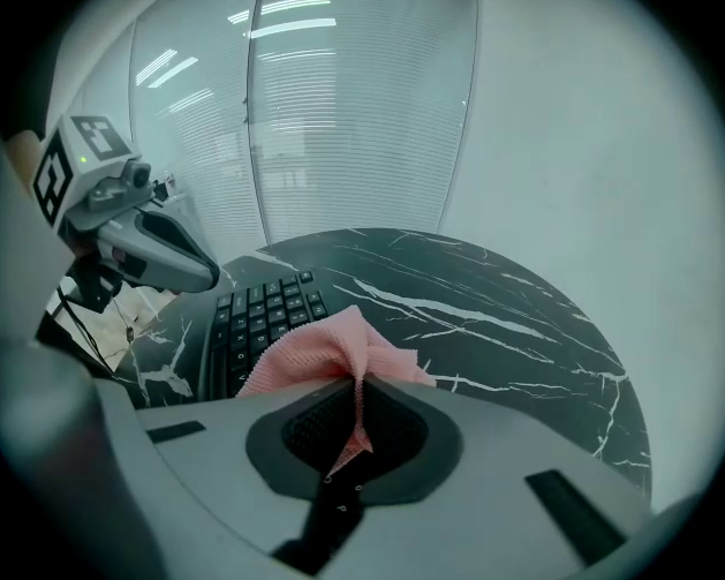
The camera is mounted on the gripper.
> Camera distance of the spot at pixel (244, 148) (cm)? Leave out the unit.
65.2
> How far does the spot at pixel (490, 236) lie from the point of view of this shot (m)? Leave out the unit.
0.769
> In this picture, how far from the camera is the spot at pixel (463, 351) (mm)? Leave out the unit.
159
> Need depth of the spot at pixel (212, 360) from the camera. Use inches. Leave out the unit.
4.5
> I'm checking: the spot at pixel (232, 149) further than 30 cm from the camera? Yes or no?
yes
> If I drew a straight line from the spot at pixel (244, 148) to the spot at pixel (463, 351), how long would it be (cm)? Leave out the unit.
118.6
